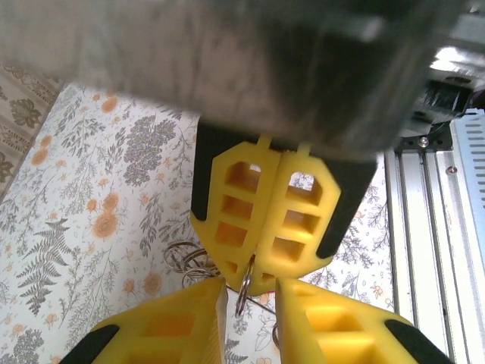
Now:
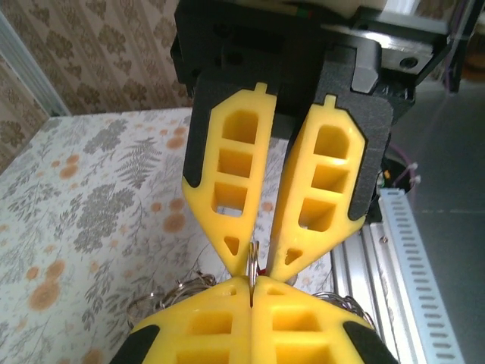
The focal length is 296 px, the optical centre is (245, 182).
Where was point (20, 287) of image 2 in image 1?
[83, 217]
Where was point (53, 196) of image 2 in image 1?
[99, 130]
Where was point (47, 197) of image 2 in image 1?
[93, 132]
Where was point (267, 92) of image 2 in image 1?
moved
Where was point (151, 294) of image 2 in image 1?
hidden
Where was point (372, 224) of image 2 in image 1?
[439, 152]
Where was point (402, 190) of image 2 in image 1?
[481, 110]
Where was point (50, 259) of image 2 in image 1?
[105, 192]
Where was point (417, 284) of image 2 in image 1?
out of view
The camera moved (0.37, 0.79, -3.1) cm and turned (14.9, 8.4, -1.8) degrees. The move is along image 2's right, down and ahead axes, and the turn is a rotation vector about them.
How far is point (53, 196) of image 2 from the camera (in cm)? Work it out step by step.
Match in image 1: (99, 130)
Lens distortion: small
Without the rotation = (99, 130) rotated by (-14.9, -8.4, 1.8) degrees = (44, 201)
Parallax in x = 44 − 53 = -9 px, too small to triangulate
Depth ≈ 59.4 cm
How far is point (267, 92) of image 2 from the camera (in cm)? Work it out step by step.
Match in image 1: it moved, so can't triangulate
Depth ≈ 9.6 cm
